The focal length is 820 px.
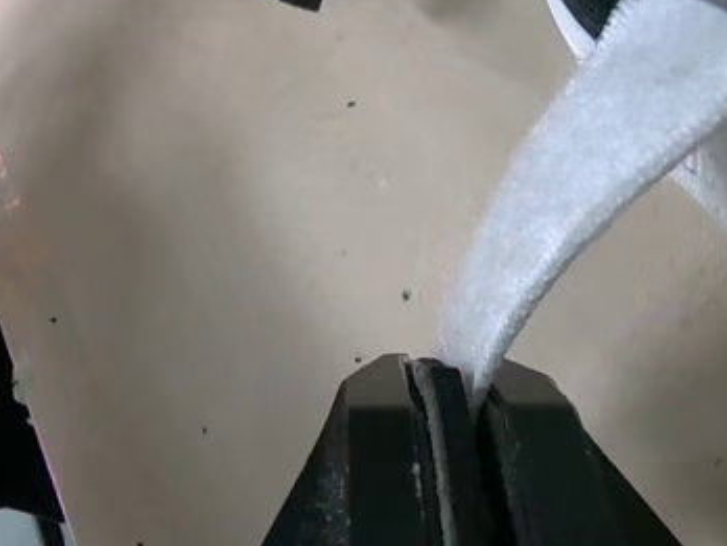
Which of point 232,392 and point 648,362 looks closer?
point 648,362

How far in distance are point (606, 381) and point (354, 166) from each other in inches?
2.95

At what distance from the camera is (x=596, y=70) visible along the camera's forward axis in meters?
0.077

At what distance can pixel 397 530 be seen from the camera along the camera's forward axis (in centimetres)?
6.2

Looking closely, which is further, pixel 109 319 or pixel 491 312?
pixel 109 319

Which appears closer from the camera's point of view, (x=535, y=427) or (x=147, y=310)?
(x=535, y=427)

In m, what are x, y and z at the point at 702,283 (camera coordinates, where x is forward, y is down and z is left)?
(0.122, 0.002, -0.050)

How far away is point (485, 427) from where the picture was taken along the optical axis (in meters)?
0.073

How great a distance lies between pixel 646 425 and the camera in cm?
12.3

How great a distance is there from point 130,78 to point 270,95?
62mm

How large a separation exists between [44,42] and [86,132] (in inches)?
2.12

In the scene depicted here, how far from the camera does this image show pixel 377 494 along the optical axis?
0.212ft

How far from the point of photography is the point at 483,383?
0.079 meters

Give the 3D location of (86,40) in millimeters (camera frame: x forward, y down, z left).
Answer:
(263, -73, 88)

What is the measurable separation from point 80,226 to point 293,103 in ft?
0.268

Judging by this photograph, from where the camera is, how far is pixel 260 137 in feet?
0.653

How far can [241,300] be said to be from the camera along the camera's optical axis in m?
0.188

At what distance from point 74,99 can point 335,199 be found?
12.3cm

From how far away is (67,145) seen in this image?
0.253 meters

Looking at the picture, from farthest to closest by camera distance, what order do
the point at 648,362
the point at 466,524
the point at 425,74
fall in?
the point at 425,74, the point at 648,362, the point at 466,524

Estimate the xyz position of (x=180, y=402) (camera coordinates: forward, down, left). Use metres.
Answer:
(0.190, 0.030, 0.043)

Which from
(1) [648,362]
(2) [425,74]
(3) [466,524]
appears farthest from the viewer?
(2) [425,74]
